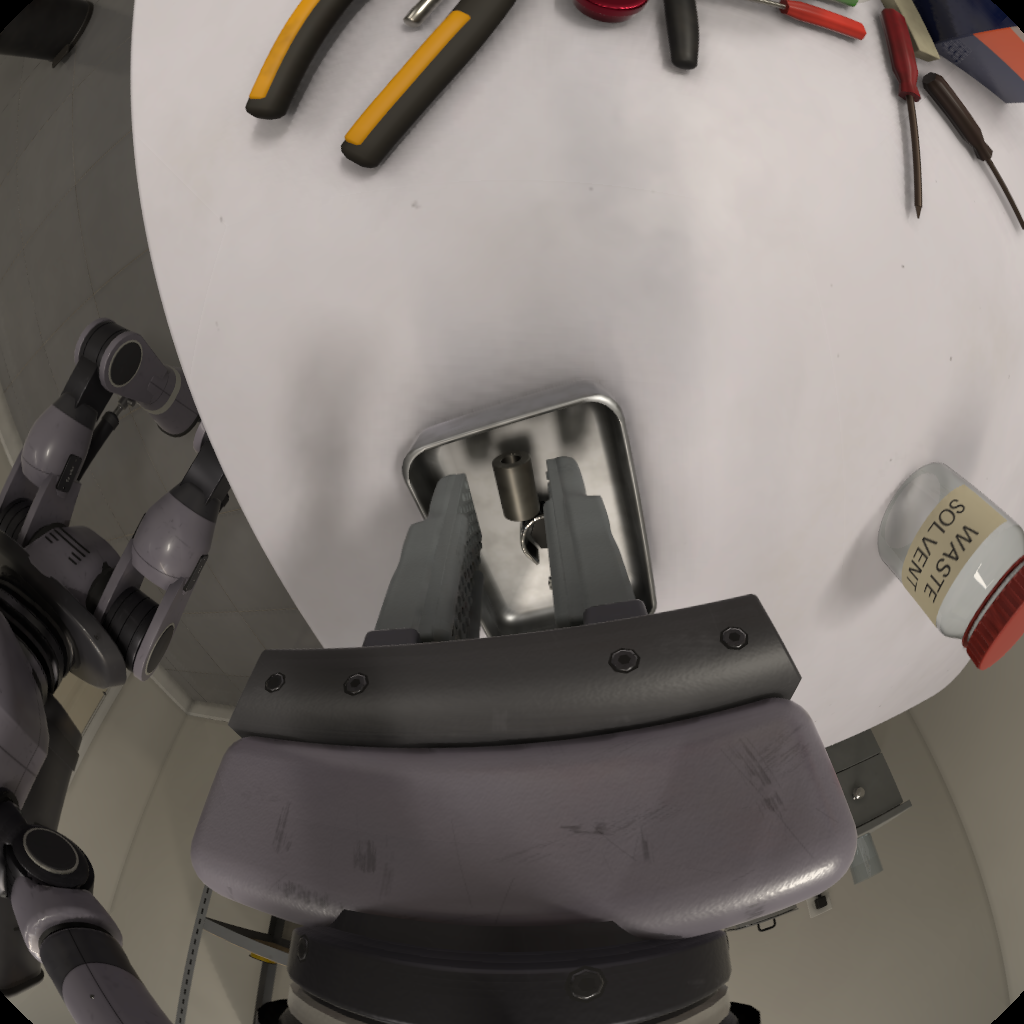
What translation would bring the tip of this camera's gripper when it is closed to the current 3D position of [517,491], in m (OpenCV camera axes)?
(0.002, -0.003, 0.012)

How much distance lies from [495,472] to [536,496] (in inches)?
0.80

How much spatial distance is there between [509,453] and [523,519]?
0.03 meters

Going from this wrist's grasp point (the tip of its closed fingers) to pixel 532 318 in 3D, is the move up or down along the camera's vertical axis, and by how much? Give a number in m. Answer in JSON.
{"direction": "up", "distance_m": 0.068}

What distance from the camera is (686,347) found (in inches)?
5.94

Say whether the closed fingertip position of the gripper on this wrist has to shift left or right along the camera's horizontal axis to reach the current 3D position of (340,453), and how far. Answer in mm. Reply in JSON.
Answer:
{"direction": "left", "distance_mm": 77}

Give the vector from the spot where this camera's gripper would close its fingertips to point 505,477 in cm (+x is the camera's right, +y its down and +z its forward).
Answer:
(-0.3, -0.9, 0.9)

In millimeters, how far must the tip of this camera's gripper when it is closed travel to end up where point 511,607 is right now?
88

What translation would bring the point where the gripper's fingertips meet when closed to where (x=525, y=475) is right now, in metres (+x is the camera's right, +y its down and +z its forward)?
(0.005, -0.010, 0.010)

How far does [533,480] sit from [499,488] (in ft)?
0.05

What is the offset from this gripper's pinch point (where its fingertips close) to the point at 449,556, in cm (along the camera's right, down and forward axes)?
(-1.6, 1.6, -4.6)

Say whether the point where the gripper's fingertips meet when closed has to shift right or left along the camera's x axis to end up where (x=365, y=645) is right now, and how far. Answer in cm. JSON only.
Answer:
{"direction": "left", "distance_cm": 3.1}

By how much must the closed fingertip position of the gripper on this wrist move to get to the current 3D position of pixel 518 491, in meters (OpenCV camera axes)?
(0.002, -0.003, 0.012)

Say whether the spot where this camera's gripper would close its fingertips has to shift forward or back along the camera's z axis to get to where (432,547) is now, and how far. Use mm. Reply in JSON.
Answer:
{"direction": "back", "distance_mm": 43}

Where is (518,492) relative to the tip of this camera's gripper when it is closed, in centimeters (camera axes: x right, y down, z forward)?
(0.2, -0.3, 1.2)

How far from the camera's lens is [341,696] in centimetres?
6.1

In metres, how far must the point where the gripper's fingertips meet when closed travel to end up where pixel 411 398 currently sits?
0.06

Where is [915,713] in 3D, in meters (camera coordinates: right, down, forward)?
(1.616, 0.807, 0.996)

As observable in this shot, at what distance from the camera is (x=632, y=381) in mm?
160

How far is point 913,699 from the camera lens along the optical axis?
1.154 ft
